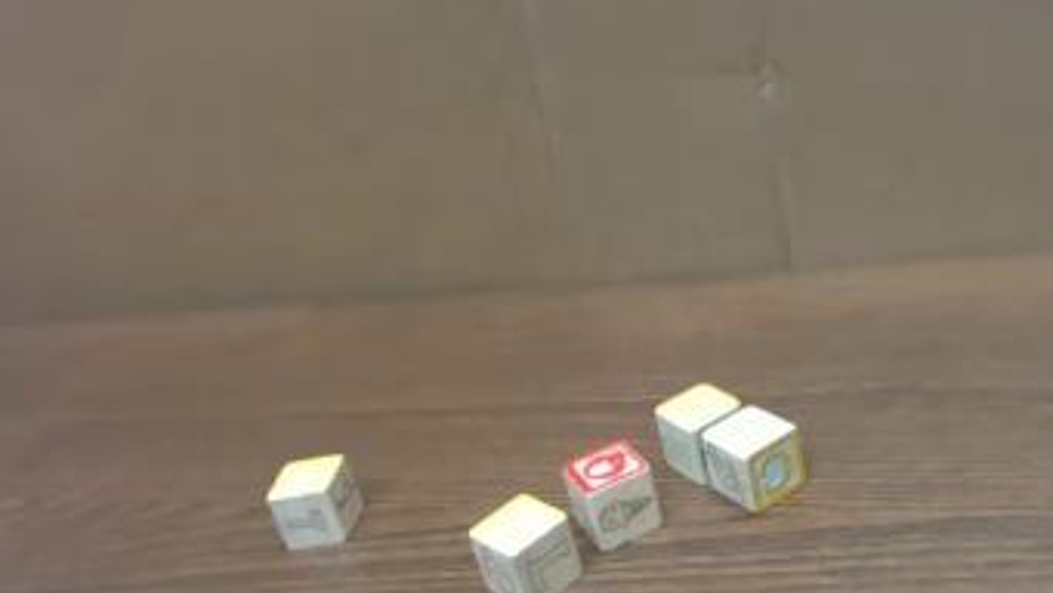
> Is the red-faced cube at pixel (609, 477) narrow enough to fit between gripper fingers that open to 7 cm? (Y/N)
Y
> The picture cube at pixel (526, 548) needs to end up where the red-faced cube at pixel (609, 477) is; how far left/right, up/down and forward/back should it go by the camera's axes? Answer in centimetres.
right 3.1 cm, then up 2.3 cm, then forward 3.1 cm
